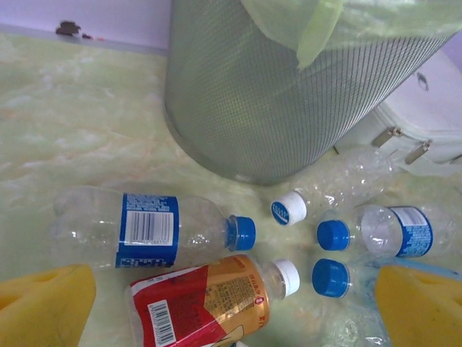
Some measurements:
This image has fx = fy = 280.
the white-capped bottle at pixel (x=342, y=182) measured width = 5.3 cm
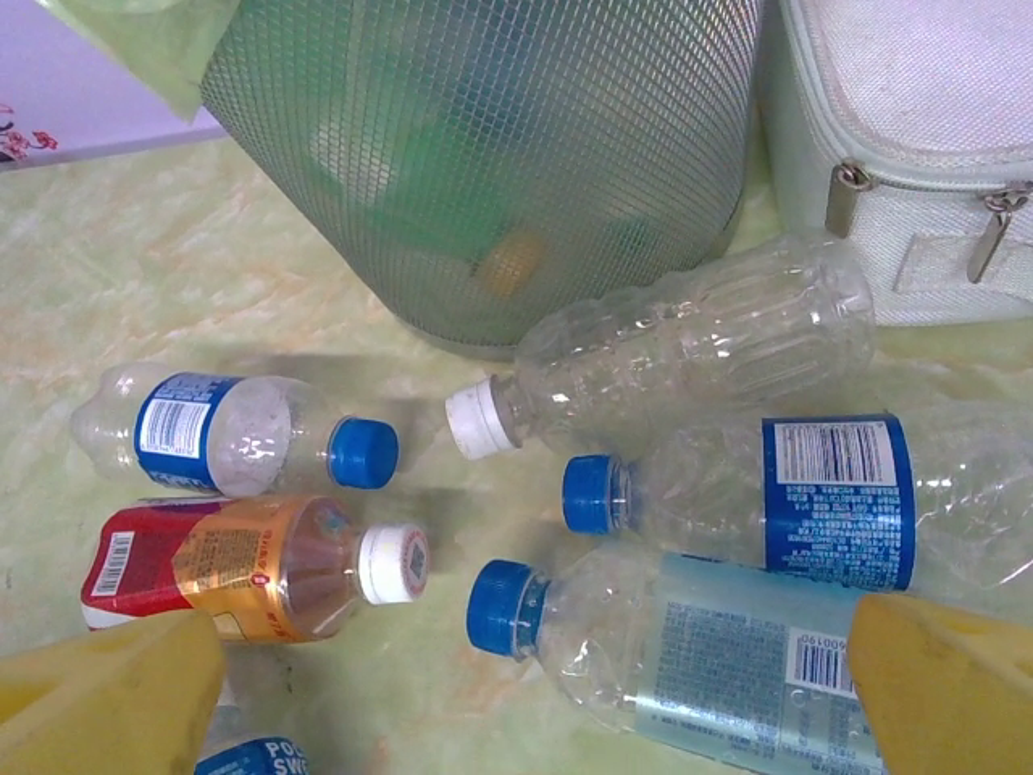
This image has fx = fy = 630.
the blue cap at pixel (x=363, y=444) measured width = 3.0 cm
